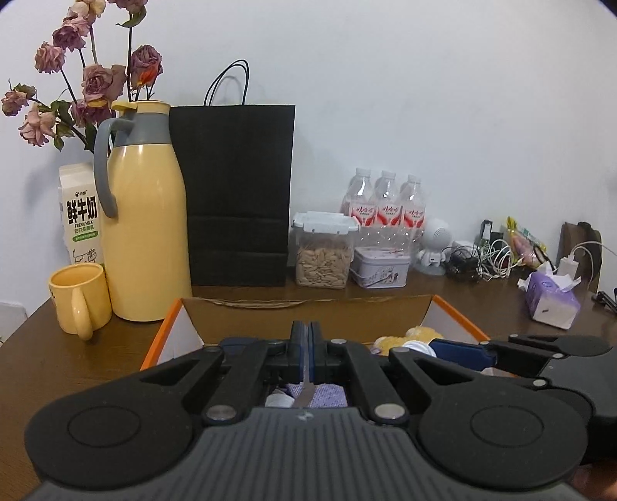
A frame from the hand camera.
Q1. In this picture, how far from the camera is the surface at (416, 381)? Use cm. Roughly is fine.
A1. About 7 centimetres.

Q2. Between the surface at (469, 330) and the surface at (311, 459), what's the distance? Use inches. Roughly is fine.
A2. About 12 inches.

